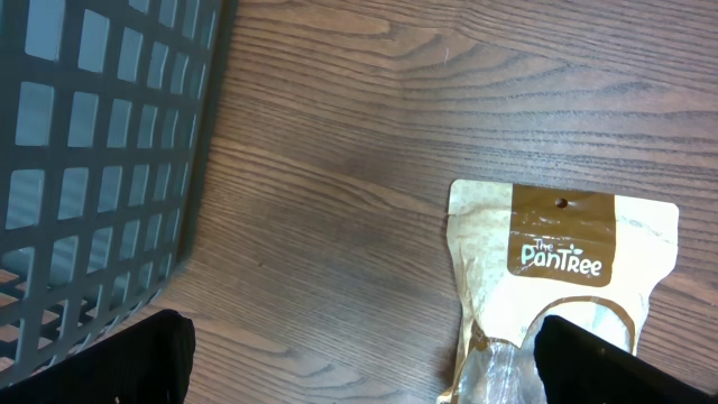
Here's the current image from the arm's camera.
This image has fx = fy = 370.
Query: Left or right: where is the brown PanTree pouch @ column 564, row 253 relative to the jaws?
Result: right
Query: Would the brown PanTree pouch remain out ahead of the end effector after it moves 20 centimeters forward?
Result: No.
